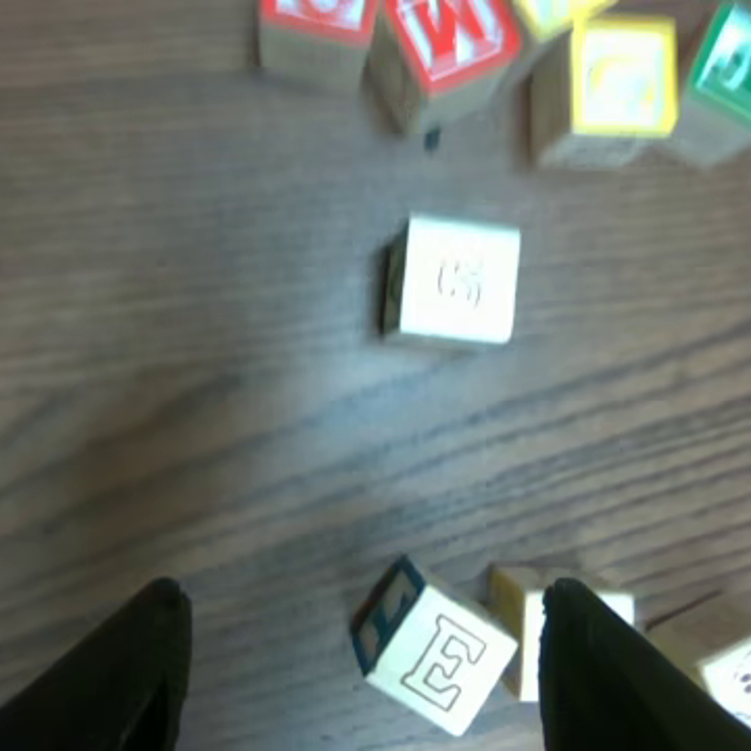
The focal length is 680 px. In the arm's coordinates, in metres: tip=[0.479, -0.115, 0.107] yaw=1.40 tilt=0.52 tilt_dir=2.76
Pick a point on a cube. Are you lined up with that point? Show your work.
Cube: pixel (451, 274)
Where the gripper would land: (307, 507)
Offset right in the image ~ 0.035 m
Offset up in the image ~ 0.065 m
Image right, in the arm's axes = (cos(yaw), sin(yaw)) = (cos(1.40), sin(1.40)) = (0.170, 0.985)
Image up, in the arm's axes = (-sin(yaw), cos(yaw)) = (-0.985, 0.170)
Move = offset right * image right + offset up * image up = 0.035 * (0.170, 0.985) + 0.065 * (-0.985, 0.170) = (-0.058, 0.046) m
New position = tip + move = (0.479, -0.115) + (-0.058, 0.046) = (0.421, -0.069) m
Length of the move = sqrt((-0.058)**2 + 0.046**2) = 0.074 m
Lined up (within 0.02 m)? 0.074 >= 0.02, so no
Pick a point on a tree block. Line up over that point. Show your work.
Tree block: pixel (318, 32)
Where the gripper would land: (307, 507)
Offset right in the image ~ -0.001 m
Offset up in the image ~ 0.128 m
Image right, in the arm's axes = (cos(yaw), sin(yaw)) = (cos(1.40), sin(1.40)) = (0.170, 0.985)
Image up, in the arm's axes = (-sin(yaw), cos(yaw)) = (-0.985, 0.170)
Move = offset right * image right + offset up * image up = -0.001 * (0.170, 0.985) + 0.128 * (-0.985, 0.170) = (-0.126, 0.021) m
New position = tip + move = (0.479, -0.115) + (-0.126, 0.021) = (0.353, -0.094) m
Length of the move = sqrt((-0.126)**2 + 0.021**2) = 0.128 m
Lined up already (within 0.02 m)? 0.128 >= 0.02, so no
